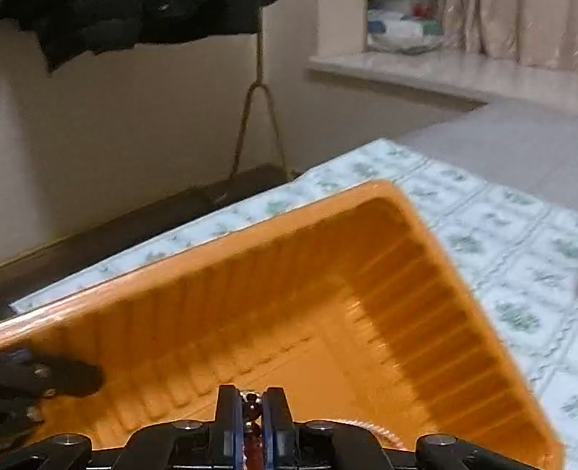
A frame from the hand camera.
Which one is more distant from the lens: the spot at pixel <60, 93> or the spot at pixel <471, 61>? the spot at pixel <471, 61>
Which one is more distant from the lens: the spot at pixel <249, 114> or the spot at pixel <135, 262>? the spot at pixel <249, 114>
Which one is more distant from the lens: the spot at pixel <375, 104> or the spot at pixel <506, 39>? the spot at pixel <506, 39>
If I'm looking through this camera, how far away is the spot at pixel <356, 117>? approx. 1.68 m
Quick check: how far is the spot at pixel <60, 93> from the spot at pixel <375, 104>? approx. 0.91 m
